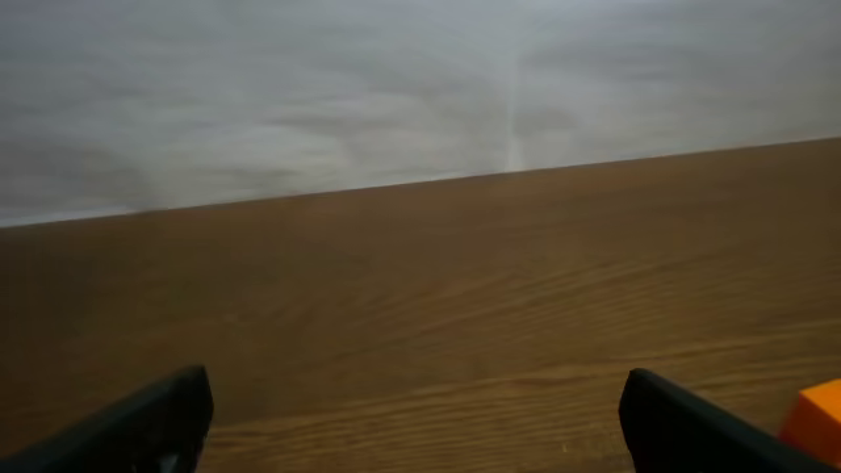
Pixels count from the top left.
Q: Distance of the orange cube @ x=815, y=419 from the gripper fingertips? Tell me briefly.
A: Something like 23.5 cm.
